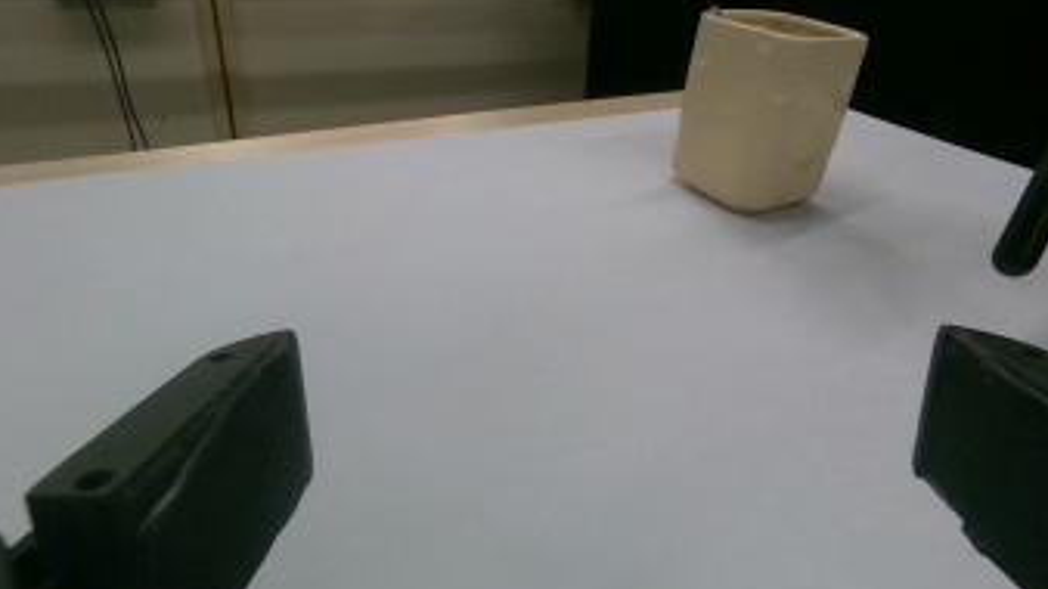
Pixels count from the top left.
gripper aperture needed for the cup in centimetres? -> ~9.7 cm.
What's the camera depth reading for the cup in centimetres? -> ~37.1 cm.
